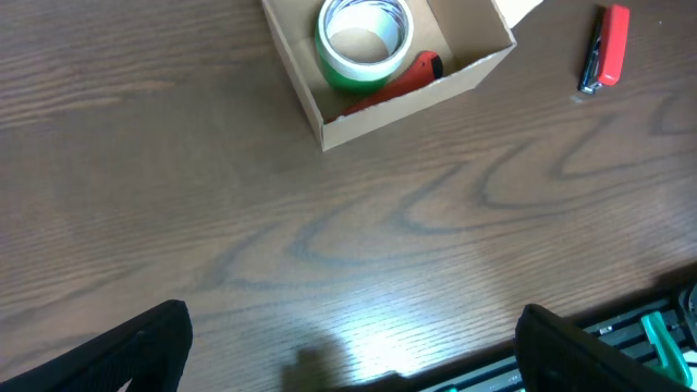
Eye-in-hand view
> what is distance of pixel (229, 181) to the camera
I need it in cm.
38.3
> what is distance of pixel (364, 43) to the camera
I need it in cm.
40.8
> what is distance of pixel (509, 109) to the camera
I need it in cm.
40.9
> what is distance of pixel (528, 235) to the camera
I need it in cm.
39.4
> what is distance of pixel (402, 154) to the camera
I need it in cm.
39.6
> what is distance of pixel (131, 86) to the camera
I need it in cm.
38.9
